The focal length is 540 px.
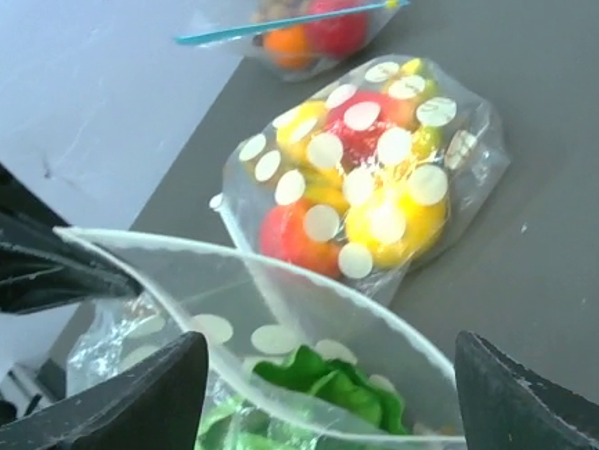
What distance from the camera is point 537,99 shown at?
46.3 cm

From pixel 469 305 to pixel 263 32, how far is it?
0.451 meters

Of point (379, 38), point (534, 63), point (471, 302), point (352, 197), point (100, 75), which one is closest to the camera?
point (471, 302)

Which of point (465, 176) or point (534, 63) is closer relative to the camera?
point (465, 176)

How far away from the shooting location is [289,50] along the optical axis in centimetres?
69.5

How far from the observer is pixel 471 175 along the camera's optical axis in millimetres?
405

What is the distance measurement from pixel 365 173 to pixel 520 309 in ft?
0.503

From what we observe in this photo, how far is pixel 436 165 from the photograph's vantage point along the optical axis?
396mm

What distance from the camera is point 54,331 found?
2.755ft

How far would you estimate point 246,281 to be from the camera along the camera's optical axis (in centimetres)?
27.7

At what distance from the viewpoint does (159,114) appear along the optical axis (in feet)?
3.013

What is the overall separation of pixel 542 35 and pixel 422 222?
0.244 metres

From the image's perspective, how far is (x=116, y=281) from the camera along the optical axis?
0.275 metres

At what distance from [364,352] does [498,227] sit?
17.7 centimetres

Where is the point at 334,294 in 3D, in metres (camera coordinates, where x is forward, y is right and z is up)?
(0.277, 0.018, -0.036)

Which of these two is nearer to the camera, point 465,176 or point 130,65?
point 465,176

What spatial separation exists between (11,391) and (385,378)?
0.657 m

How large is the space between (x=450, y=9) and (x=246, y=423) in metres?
0.529

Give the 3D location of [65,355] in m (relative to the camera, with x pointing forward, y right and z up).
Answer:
(0.735, -0.311, -0.174)

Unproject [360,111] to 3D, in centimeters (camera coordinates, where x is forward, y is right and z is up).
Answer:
(43.3, 4.9, 8.9)

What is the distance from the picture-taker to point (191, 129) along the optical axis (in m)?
0.957

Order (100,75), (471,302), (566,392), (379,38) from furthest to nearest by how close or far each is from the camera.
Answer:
(100,75)
(379,38)
(471,302)
(566,392)

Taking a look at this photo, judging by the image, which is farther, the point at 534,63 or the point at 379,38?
the point at 379,38
